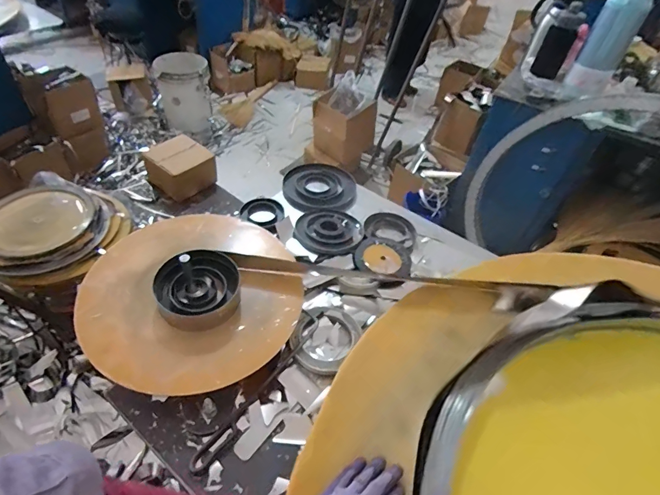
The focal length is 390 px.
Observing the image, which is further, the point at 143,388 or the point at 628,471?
the point at 628,471

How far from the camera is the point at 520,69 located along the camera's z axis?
154.8 cm

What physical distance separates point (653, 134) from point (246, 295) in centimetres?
146.9

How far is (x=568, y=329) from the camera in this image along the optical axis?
2.311 feet

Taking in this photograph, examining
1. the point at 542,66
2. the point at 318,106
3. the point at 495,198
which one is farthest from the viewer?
the point at 318,106

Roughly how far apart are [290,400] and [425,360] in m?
0.23

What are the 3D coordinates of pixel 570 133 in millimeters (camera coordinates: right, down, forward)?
(850, -408, 1488)

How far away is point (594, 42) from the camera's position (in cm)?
139.2

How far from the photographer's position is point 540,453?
913mm

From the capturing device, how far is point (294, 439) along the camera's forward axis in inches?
23.49

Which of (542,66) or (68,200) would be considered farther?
(542,66)

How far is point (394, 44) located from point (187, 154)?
1.18 metres

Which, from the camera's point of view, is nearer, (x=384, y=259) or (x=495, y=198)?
(x=384, y=259)

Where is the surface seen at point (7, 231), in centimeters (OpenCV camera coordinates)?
(-104.5, -5.1, 116.7)

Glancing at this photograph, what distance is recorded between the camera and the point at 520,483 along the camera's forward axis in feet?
2.98

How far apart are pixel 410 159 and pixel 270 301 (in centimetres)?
151.3

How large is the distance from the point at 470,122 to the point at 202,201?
4.836 ft

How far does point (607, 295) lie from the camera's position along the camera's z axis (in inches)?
29.28

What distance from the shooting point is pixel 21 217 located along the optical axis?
1.18 metres

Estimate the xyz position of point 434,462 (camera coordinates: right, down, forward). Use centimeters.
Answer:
(12.9, 27.0, 50.6)

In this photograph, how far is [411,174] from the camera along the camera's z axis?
2.00 m

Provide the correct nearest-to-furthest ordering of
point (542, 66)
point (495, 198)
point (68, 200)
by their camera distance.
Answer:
point (68, 200)
point (542, 66)
point (495, 198)

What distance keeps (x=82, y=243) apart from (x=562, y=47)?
68.87 inches
